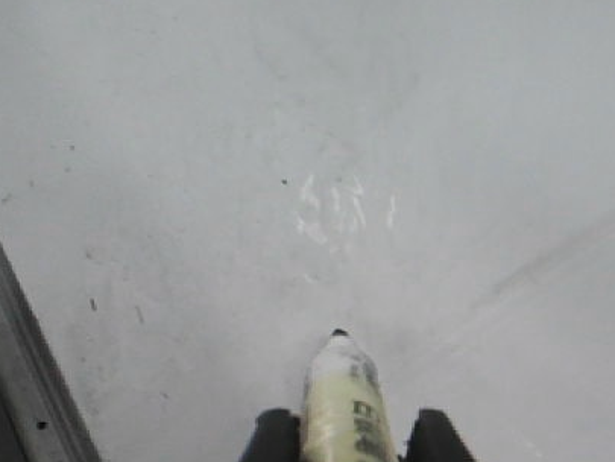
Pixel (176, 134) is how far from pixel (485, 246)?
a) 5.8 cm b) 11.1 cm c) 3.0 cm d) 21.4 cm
b
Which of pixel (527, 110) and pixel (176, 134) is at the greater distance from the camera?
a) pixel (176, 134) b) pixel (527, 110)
a
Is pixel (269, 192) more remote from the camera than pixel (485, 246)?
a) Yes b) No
a
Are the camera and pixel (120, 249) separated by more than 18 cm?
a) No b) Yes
b
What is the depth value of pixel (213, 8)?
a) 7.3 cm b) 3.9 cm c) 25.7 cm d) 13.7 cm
c
